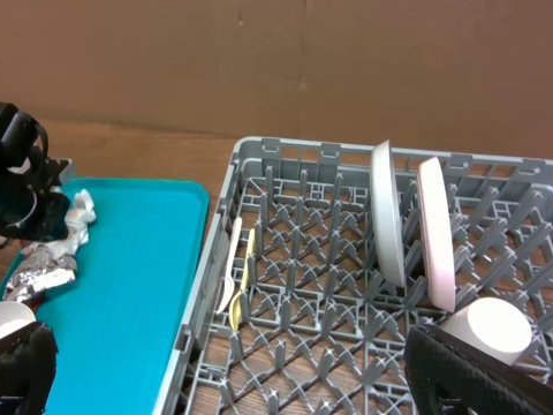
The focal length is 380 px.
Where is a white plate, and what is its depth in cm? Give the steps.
Pixel: (385, 197)
Opposite edges: (378, 145), (393, 283)
Size in pixels = sqrt((393 - 378)^2 + (283 - 145)^2) = 139 px
True size: about 15.7 cm
Depth = focal length * true size / size in pixels = 380 * 15.7 / 139 = 42.9 cm
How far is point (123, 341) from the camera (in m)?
0.516
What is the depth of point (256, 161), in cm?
61.8
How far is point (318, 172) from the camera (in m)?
0.614
